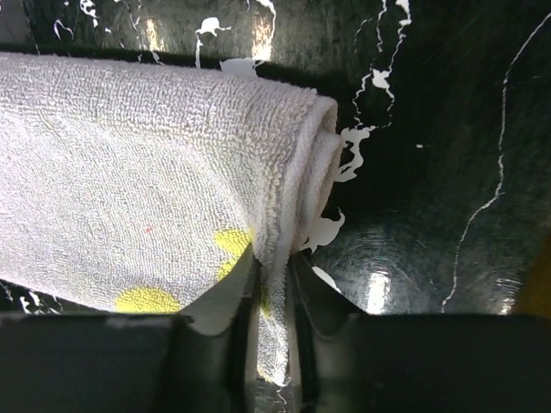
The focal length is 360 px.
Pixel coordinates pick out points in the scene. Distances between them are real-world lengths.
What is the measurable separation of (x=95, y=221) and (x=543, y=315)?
0.594 feet

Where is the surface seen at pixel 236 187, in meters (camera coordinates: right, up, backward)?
(-0.013, 0.006, -0.116)

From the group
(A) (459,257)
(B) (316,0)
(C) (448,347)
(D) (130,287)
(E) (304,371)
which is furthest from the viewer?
(D) (130,287)

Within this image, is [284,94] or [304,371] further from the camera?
[284,94]

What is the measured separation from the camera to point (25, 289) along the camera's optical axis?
258 mm

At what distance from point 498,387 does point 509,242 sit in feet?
0.344

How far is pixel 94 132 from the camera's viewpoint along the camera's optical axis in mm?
122

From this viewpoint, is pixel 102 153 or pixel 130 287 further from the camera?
pixel 130 287

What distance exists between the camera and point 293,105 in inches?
3.94

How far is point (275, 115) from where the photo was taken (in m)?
0.100

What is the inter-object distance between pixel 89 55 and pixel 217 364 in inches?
5.25

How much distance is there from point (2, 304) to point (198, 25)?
294mm

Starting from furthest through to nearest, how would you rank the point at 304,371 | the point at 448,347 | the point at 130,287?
the point at 130,287
the point at 304,371
the point at 448,347

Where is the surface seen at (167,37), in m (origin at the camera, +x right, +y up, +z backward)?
(-0.037, 0.058, -0.121)

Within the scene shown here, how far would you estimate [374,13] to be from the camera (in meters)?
0.097

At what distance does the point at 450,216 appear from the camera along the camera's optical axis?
0.392 feet

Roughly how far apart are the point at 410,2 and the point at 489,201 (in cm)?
6.5

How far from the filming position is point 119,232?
155 millimetres

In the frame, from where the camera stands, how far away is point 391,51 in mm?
100

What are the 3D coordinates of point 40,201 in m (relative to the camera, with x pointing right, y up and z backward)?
(-0.106, 0.002, -0.160)

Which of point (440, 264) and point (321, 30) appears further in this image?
point (440, 264)

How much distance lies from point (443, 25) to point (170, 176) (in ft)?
0.320

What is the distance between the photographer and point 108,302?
0.174m
